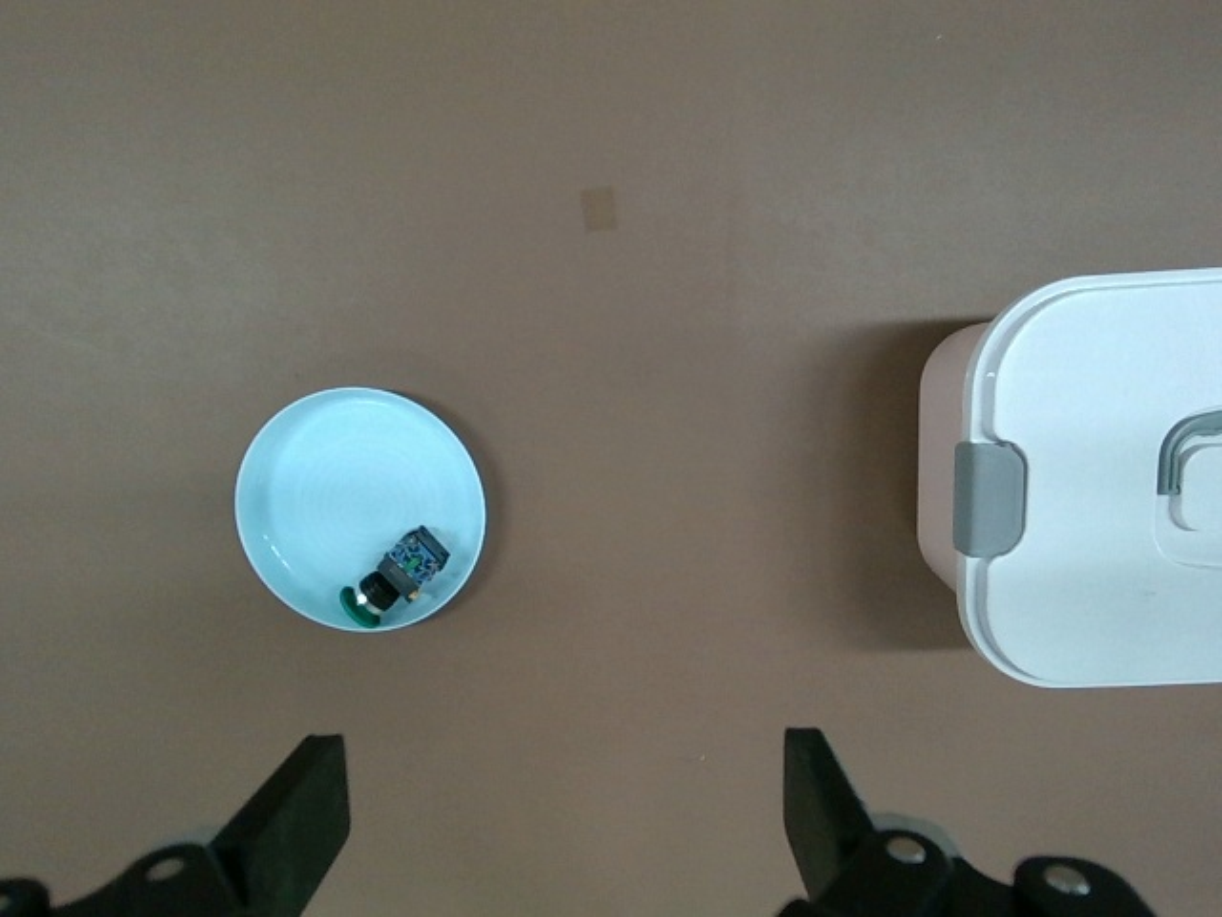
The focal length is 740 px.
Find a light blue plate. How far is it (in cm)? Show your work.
Location: (337, 497)
Endpoints: (271, 420), (449, 599)
Apparent span = sqrt((449 - 271)^2 + (599 - 420)^2) = 252 px
Physical span: about 18.4 cm
Depth = focal length * physical span / apparent span = 740 * 18.4 / 252 = 54.0 cm
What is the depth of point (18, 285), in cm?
53.6
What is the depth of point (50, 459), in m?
0.56
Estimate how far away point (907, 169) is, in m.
0.52
